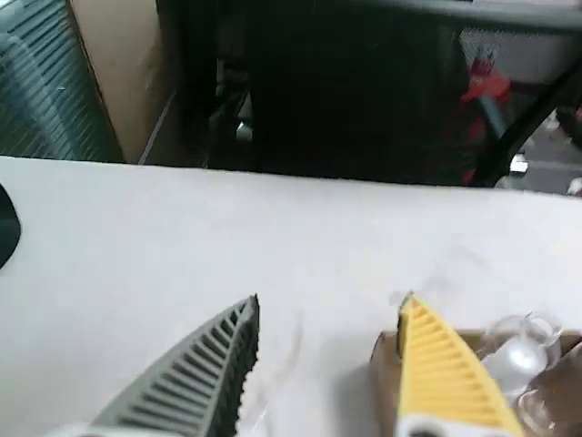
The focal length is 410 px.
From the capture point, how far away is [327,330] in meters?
0.357

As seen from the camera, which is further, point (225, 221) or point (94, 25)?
point (94, 25)

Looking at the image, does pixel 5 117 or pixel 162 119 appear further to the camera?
pixel 162 119

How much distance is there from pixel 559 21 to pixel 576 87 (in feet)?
0.400

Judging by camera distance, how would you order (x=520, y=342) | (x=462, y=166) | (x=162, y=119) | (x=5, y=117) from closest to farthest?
1. (x=520, y=342)
2. (x=462, y=166)
3. (x=5, y=117)
4. (x=162, y=119)

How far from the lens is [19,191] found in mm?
446

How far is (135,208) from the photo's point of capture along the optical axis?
0.440m

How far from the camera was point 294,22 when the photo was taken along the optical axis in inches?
19.78

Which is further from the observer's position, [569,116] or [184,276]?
[569,116]

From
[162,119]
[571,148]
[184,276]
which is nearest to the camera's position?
[184,276]

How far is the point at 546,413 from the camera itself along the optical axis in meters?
0.311

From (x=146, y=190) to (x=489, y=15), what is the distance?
0.429m

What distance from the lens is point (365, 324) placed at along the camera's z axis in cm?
36.2

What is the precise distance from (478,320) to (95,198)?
15.93 inches

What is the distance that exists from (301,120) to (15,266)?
0.434 metres

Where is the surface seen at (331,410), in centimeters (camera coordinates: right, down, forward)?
(3.0, 14.3, 31.2)

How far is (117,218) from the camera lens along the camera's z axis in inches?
16.90

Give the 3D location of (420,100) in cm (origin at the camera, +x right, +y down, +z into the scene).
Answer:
(18.2, -16.9, 58.0)

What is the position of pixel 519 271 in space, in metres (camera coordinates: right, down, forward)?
(0.228, 0.051, 0.411)

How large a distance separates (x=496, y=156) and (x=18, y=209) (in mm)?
670

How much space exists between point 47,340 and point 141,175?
208 millimetres

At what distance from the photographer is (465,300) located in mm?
385

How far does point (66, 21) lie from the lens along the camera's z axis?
0.986 m
